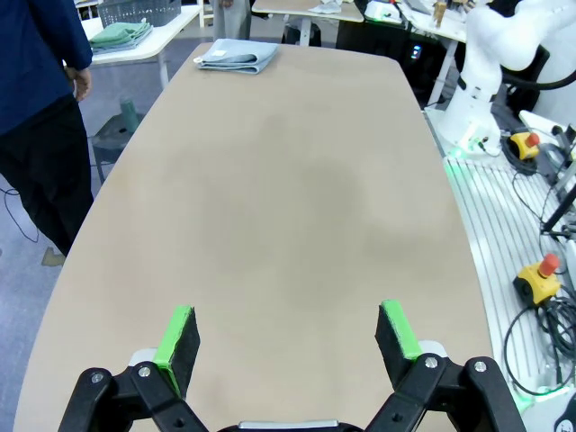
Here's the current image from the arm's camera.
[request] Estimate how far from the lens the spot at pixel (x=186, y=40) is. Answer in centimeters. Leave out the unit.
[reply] 302.0
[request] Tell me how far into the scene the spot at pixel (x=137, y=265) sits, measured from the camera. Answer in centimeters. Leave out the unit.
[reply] 40.2
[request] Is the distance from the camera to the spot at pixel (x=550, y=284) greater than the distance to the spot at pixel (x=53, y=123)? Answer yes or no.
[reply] no
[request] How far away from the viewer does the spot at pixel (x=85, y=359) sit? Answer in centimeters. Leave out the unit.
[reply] 31.5
